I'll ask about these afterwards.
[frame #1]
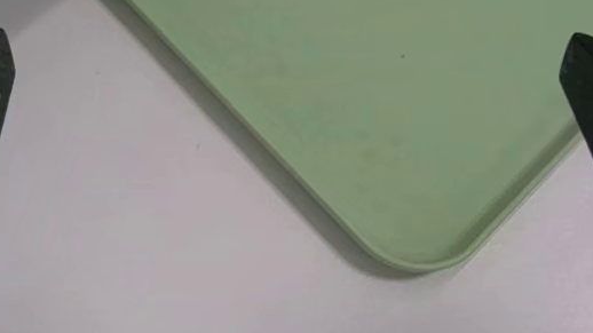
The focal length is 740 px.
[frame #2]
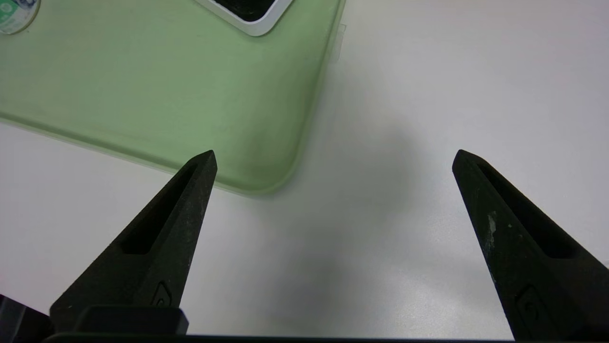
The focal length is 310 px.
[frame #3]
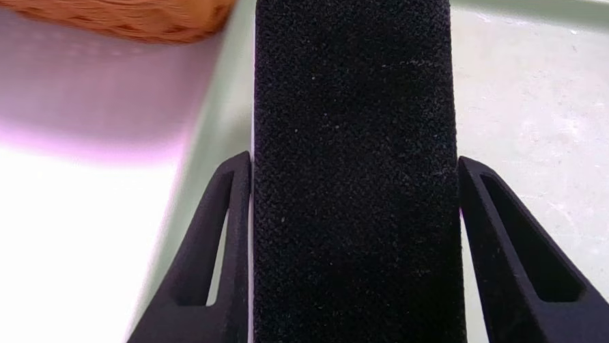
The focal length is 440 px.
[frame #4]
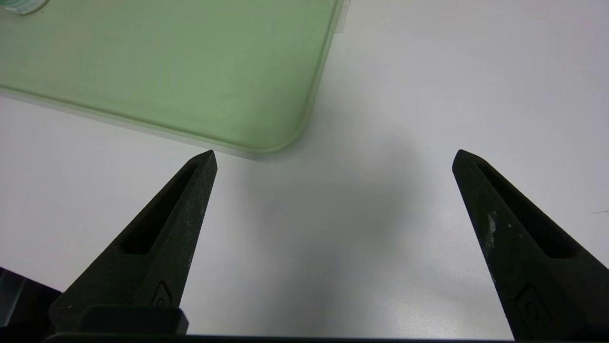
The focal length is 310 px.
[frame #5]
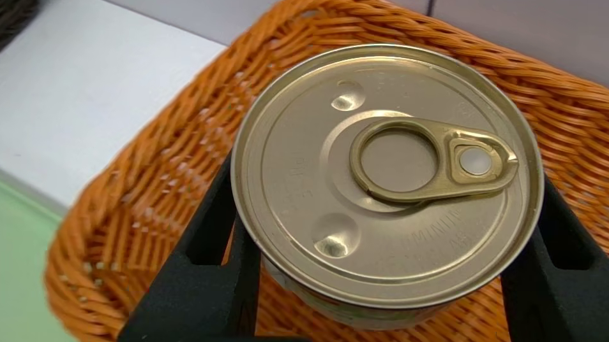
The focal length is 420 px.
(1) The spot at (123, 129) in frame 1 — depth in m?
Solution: about 0.345 metres
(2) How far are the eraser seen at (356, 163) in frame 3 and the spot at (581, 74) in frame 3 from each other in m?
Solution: about 0.145 metres
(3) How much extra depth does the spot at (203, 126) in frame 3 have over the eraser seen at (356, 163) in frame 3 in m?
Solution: about 0.085 metres
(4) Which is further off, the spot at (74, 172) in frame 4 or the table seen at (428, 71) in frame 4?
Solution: the spot at (74, 172) in frame 4
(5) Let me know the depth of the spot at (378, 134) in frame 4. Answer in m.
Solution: about 0.218 metres
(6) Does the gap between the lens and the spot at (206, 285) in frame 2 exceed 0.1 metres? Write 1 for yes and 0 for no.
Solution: 1
